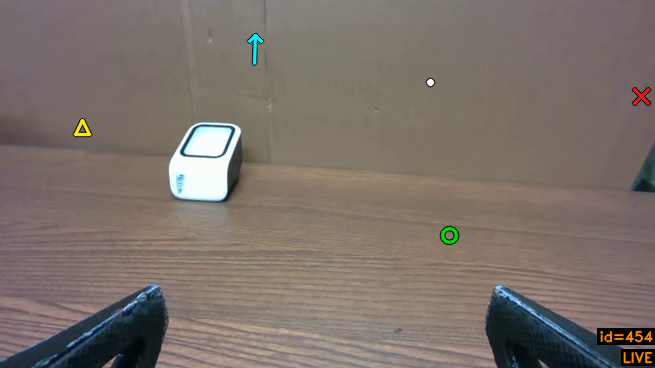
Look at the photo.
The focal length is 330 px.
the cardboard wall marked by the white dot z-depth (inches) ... 21.9
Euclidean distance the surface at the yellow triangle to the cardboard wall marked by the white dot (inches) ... 27.0
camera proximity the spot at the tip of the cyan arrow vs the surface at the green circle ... surface at the green circle
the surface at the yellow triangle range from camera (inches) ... 26.5
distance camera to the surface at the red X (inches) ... 20.8
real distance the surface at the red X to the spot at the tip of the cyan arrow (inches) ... 25.0
